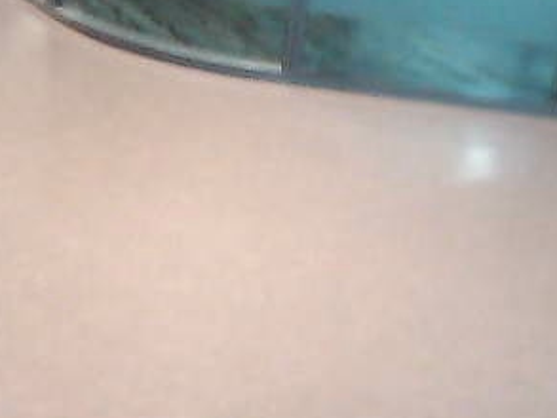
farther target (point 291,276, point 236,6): Point 236,6.
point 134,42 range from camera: 278 cm.
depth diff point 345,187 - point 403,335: 49 cm.
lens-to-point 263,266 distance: 177 cm.
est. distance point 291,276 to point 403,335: 26 cm.
